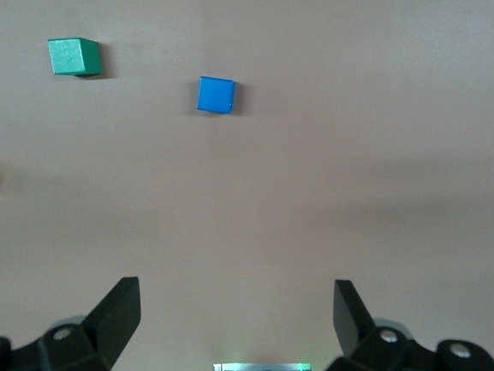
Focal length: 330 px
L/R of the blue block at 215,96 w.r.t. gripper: left
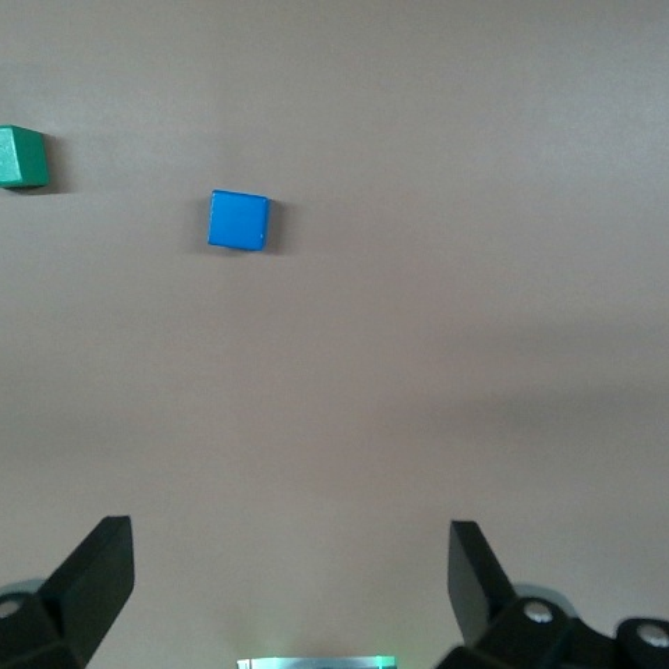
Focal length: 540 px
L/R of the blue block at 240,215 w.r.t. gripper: left
